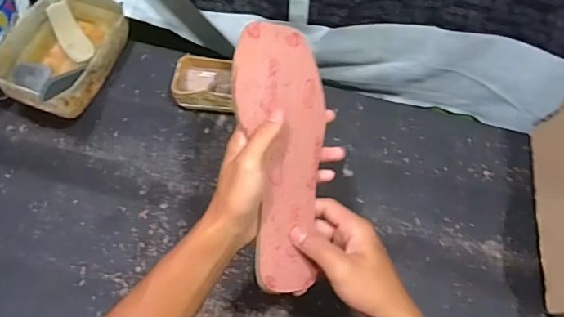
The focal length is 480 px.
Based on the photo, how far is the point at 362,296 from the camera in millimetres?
395

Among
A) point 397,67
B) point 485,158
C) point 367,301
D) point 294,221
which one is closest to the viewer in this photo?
point 367,301

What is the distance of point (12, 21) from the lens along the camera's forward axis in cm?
64.2

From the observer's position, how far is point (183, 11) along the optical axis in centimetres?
96.6

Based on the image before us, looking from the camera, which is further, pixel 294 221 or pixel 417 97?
pixel 417 97

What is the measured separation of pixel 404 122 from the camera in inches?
26.56

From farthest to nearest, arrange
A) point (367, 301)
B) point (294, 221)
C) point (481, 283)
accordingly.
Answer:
1. point (481, 283)
2. point (294, 221)
3. point (367, 301)

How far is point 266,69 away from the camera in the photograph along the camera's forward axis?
42.4cm

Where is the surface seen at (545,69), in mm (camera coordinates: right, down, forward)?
(479, -163, 865)

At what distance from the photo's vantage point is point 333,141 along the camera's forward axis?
0.657 metres

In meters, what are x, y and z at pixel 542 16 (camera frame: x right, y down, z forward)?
(0.401, -0.218, 0.733)

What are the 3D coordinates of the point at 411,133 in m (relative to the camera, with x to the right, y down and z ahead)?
(0.182, -0.035, 0.668)

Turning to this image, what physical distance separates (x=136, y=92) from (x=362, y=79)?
458 mm

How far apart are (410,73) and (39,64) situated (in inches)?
25.69

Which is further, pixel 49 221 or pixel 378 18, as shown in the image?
pixel 378 18

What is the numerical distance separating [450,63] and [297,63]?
22.07 inches

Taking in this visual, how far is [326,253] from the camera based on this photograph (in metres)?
0.412

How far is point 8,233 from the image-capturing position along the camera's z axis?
1.950ft

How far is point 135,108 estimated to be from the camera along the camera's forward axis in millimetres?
690

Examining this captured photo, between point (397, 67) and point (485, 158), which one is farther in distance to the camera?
point (397, 67)

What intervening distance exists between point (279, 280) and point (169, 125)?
13.70 inches

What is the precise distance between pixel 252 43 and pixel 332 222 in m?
0.178

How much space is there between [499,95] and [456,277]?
482 mm
